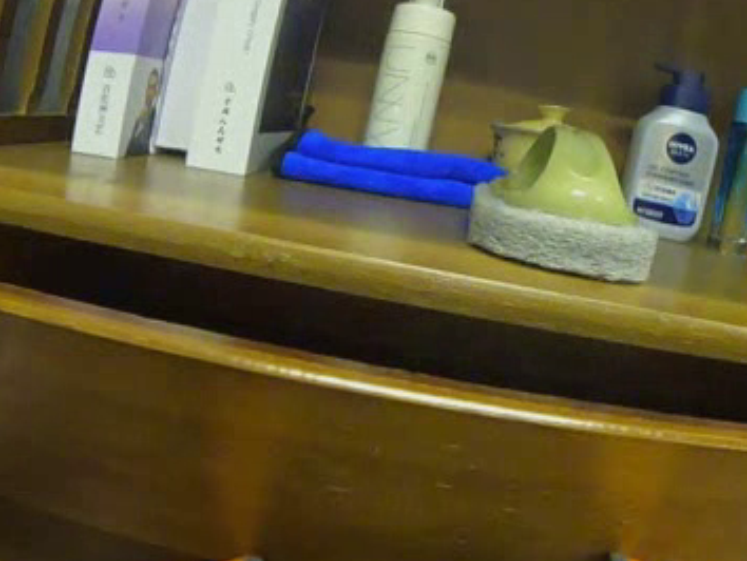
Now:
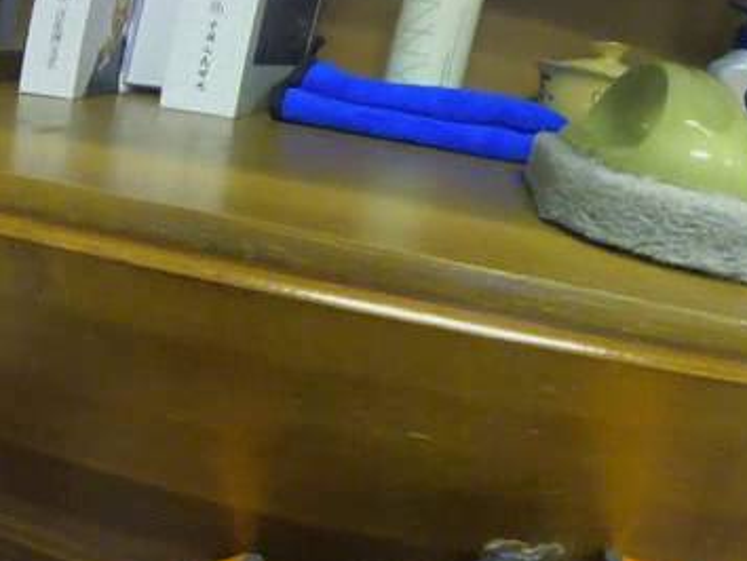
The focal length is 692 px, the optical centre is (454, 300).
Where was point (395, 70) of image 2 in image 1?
[372, 135]
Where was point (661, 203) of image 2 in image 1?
[543, 227]
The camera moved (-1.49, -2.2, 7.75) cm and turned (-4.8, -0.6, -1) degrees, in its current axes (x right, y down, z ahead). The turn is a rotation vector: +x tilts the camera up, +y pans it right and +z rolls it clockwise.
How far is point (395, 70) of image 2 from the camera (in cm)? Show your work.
Match in image 1: (372, 135)
Lens distortion: too large to triangulate
Estimated depth ≈ 34.6 cm
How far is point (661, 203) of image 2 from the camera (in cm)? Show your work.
Match in image 1: (543, 227)
Lens distortion: too large to triangulate
Estimated depth ≈ 15.9 cm
